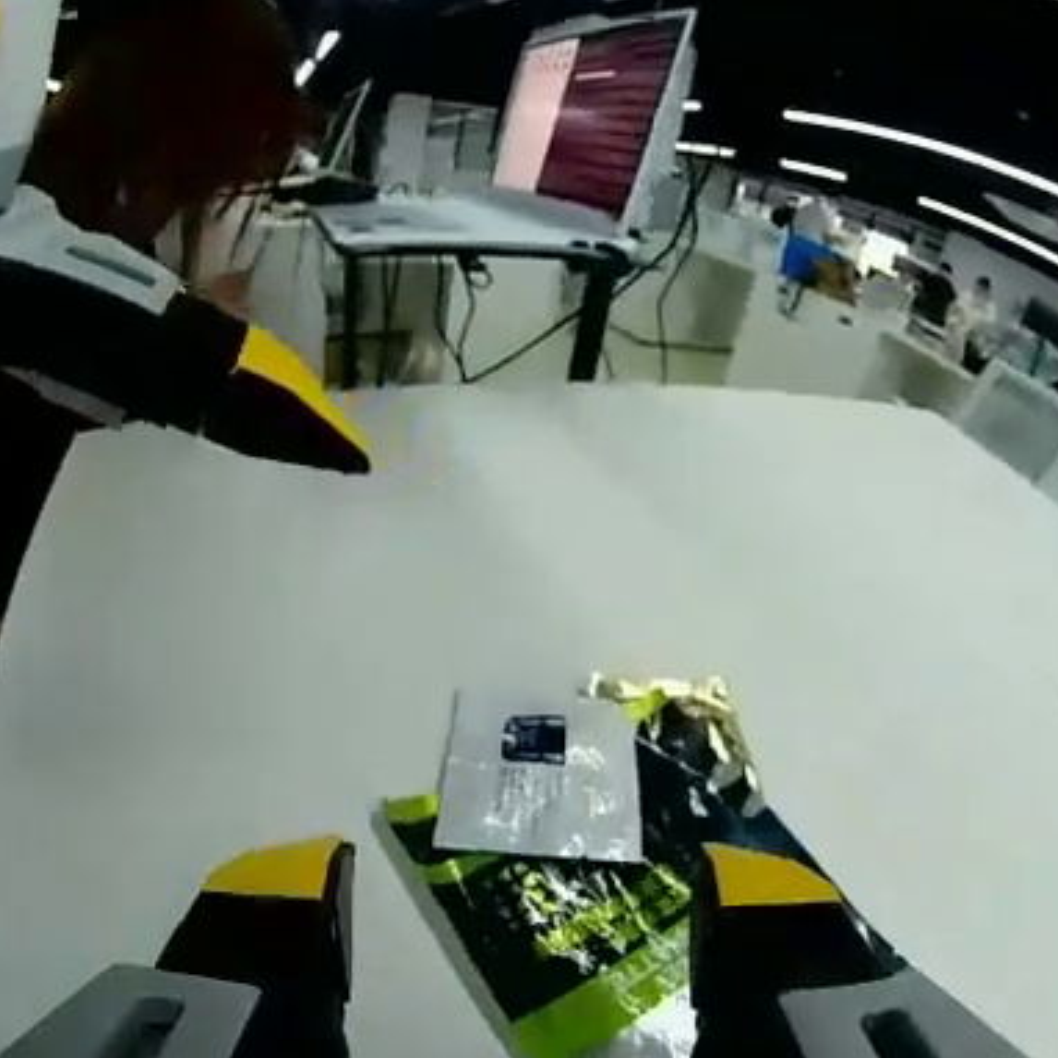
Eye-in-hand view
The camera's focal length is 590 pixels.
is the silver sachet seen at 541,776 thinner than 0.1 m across yes
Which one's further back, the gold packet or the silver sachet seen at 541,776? gold packet
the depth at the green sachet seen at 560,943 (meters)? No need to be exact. 0.14
